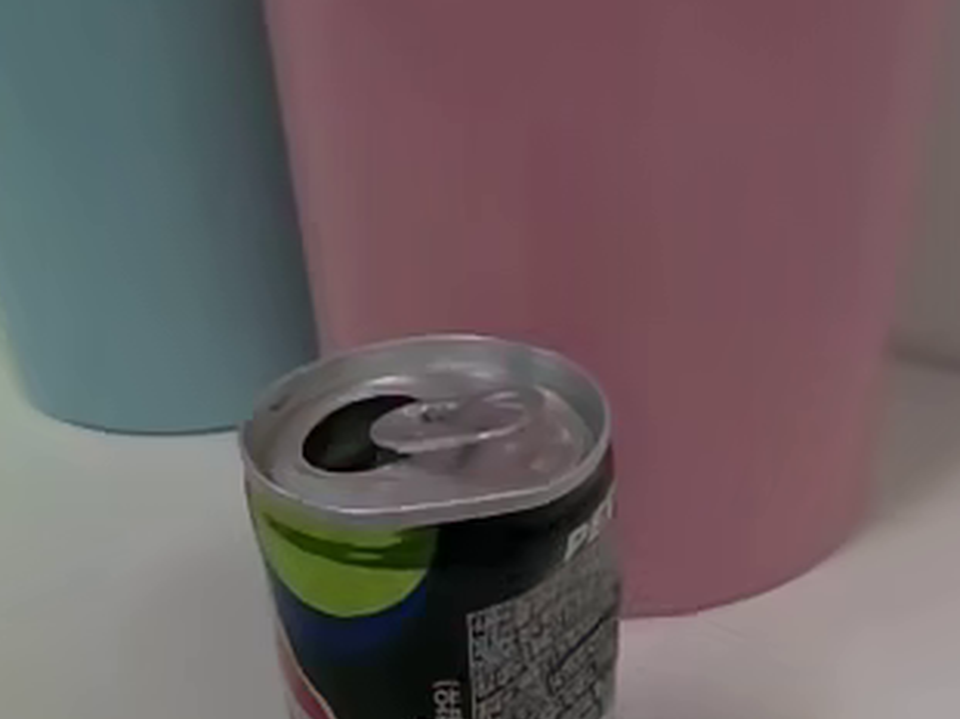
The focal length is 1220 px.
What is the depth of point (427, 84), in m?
0.232
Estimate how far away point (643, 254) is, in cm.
24.2
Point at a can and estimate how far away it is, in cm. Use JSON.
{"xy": [442, 569], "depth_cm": 15.4}
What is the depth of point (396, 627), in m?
0.159
